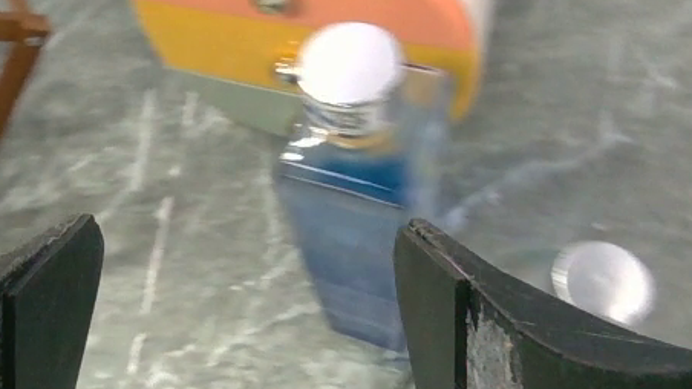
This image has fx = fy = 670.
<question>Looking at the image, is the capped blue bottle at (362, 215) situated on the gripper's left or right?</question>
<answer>Right, judging by the image.</answer>
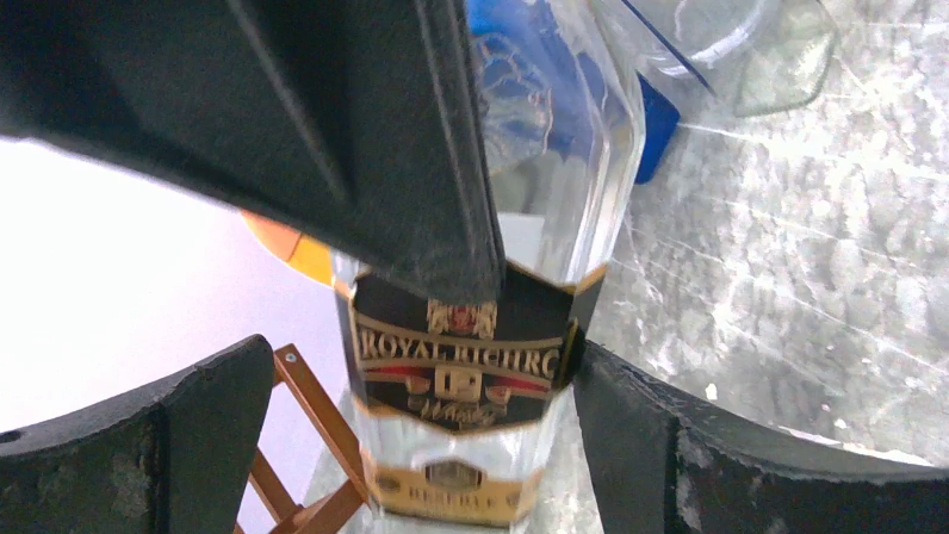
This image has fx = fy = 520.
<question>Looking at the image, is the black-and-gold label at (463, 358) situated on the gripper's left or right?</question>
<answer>Right, judging by the image.</answer>
